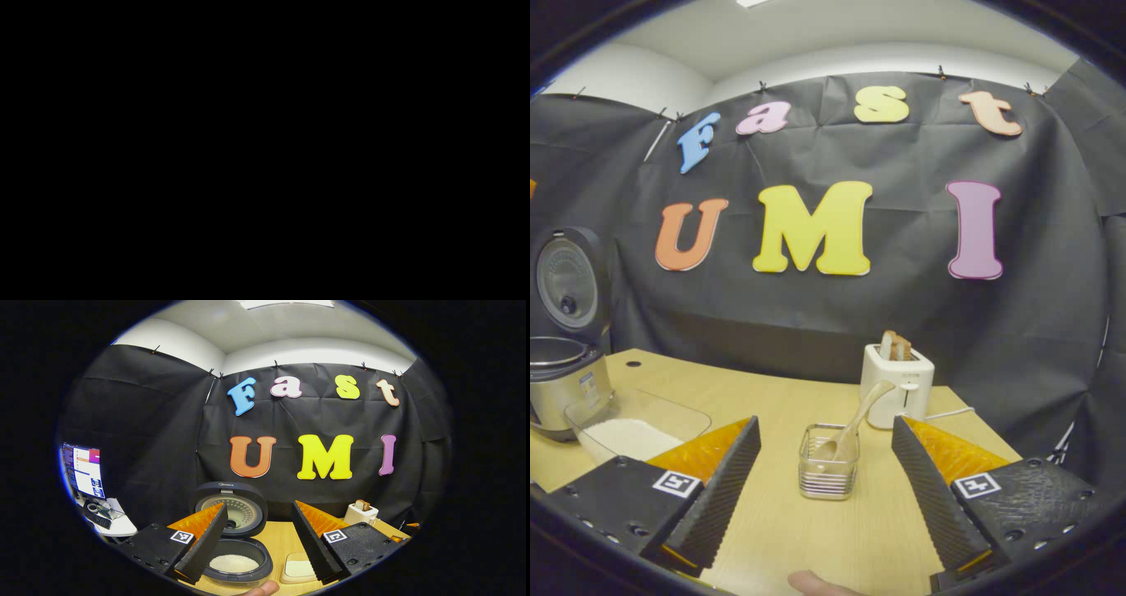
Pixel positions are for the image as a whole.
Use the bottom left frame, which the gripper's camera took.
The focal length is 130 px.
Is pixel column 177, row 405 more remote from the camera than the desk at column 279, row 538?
Yep
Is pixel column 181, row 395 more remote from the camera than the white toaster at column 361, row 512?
Yep
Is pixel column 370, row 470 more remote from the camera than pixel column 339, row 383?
Nope
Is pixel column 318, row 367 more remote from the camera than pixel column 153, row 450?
Yep
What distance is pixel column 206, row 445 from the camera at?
Roughly 87.7 cm
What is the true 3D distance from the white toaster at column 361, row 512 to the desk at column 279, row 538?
Roughly 44.1 cm
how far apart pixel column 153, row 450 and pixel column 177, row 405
Roughly 40.6 cm
